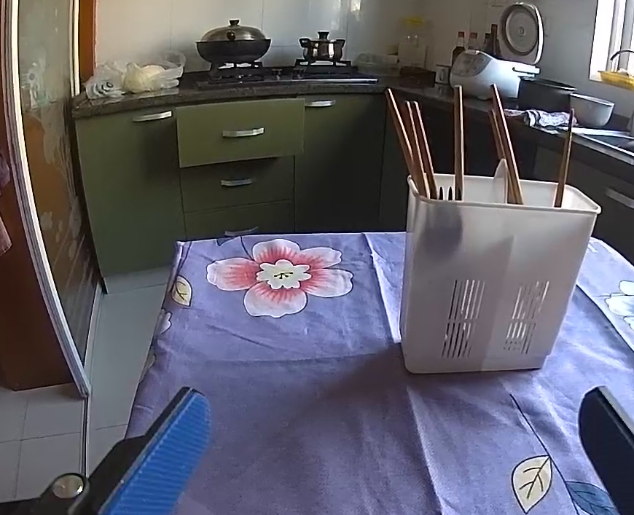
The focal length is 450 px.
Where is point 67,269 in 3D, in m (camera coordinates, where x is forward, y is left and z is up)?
(1.318, 0.832, -0.035)

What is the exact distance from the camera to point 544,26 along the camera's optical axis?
150.5cm

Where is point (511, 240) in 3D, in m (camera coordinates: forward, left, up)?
(0.295, -0.136, 0.012)

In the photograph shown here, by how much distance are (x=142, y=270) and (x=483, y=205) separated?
68.74 inches

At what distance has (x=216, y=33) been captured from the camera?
164.6 centimetres

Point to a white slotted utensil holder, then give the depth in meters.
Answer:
[498,277], 0.311 meters

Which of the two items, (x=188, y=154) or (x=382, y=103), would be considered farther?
(x=382, y=103)

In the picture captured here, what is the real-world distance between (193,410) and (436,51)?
7.855 feet

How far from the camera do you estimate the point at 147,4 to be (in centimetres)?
175.8

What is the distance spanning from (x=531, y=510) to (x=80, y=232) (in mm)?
1721

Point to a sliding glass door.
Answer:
(47, 140)

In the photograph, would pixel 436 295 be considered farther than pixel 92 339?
No

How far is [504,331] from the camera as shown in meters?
0.336

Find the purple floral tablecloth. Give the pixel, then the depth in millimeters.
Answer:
(339, 469), 279 millimeters

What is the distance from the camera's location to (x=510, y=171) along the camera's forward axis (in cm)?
32.1

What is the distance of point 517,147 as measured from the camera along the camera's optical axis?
3.636 feet

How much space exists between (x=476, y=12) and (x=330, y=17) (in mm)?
734

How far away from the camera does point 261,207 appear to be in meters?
1.832

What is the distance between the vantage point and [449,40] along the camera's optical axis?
2013 mm

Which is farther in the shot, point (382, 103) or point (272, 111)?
point (382, 103)
